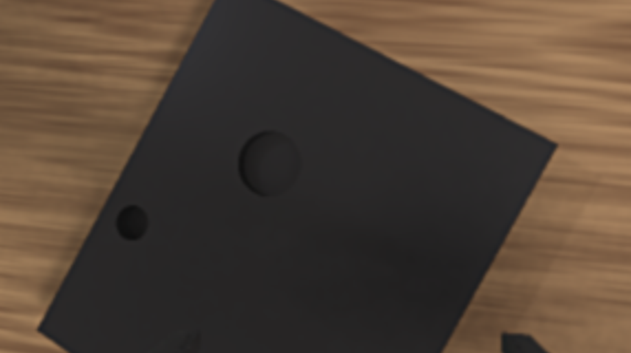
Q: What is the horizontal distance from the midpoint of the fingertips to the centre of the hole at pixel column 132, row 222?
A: 9.1 cm
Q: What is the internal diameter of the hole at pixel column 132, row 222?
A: 1.3 cm
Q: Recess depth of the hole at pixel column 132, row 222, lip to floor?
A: 0.8 cm
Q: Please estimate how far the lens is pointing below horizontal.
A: 77 degrees
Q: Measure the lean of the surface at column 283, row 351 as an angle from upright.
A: 90 degrees
